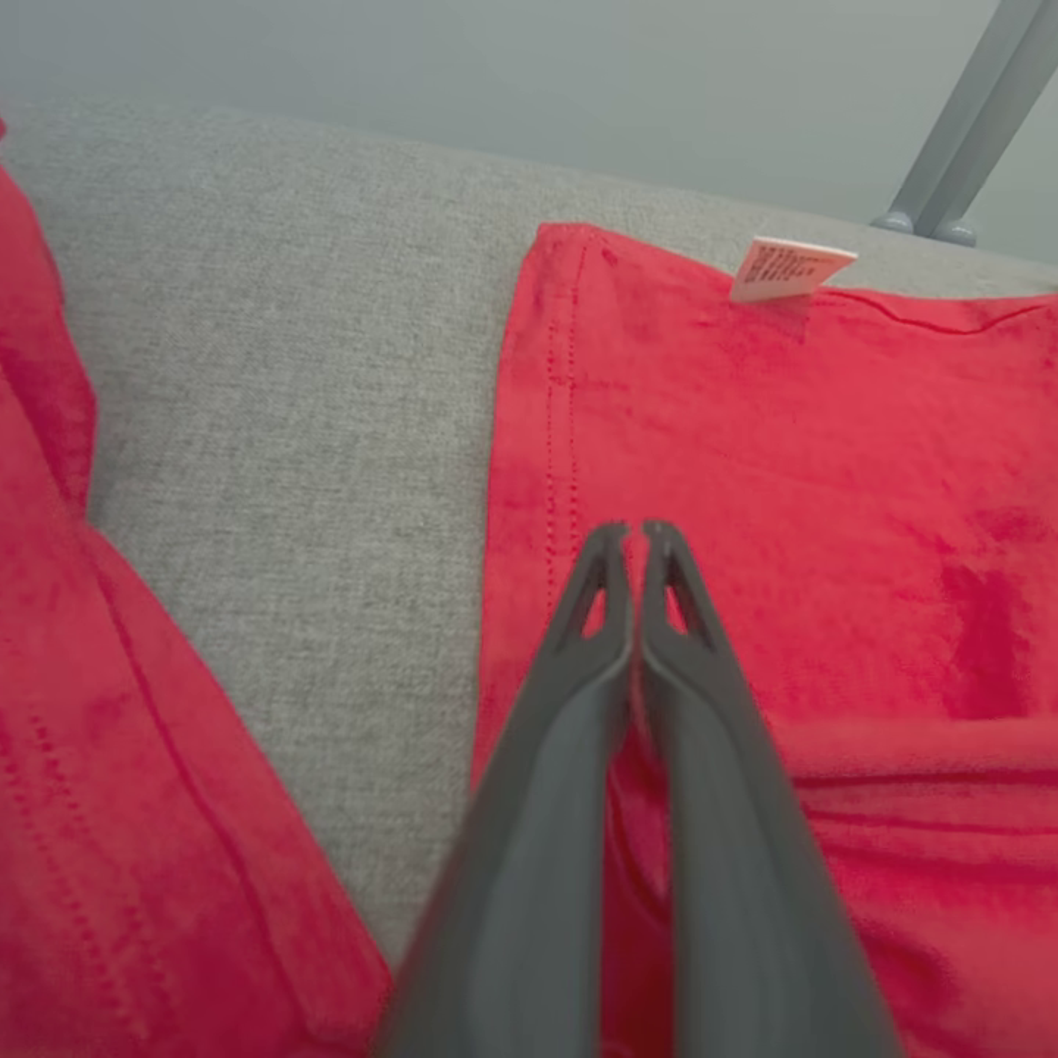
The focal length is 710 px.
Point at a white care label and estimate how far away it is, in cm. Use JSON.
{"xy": [783, 269], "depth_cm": 18.2}
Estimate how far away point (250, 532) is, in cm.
13.1
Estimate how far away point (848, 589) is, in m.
0.15
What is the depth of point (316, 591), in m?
0.13
